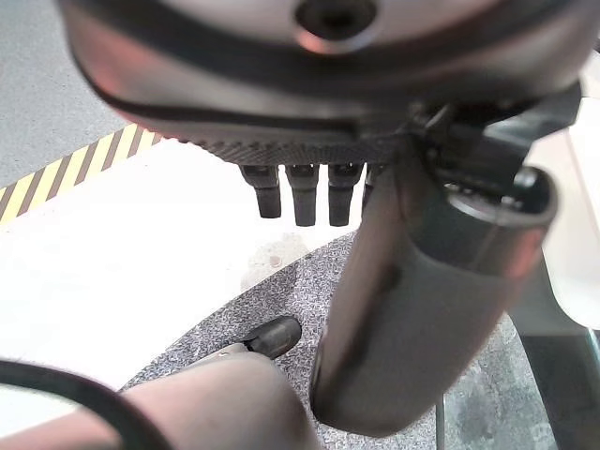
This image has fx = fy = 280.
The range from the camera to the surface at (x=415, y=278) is 6.6 cm.
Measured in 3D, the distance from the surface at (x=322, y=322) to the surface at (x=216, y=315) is 22.7 cm.
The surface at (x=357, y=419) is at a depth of 9.4 cm.
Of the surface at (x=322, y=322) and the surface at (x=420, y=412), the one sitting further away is the surface at (x=322, y=322).
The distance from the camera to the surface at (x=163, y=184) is 65.4 cm.
